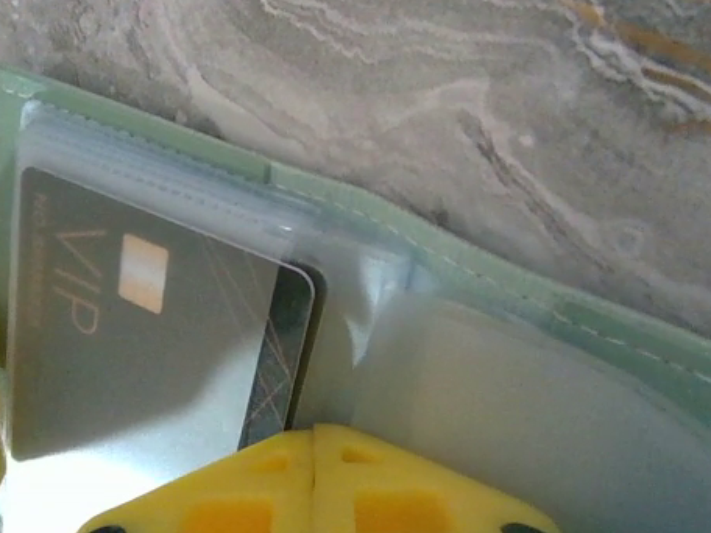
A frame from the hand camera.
Give the depth of point (21, 181) relative to the camera. Answer in cm. Just the number.
=> 9.8
does point (353, 494) exceed 4 cm in distance from the camera
(Y/N)
=> Y
What is the distance between point (596, 468) and point (699, 472), measured point to point (cm)? Just the number.
=> 1.1
At what distance from the camera does point (435, 194) appear (cm)? Just the number.
=> 8.4
Depth of point (379, 39) from the viewer (cm)? Just the number.
=> 8.1
how far away is point (278, 198) from the camera in this shot
Answer in cm. Just the number.
=> 8.6
